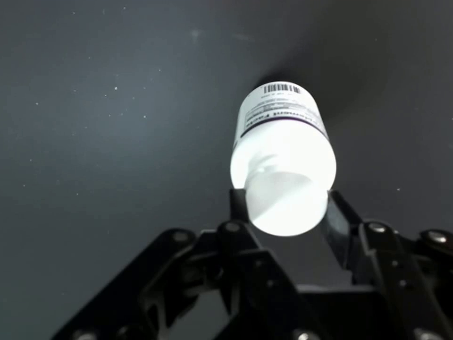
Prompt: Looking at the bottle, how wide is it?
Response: About 52 mm.

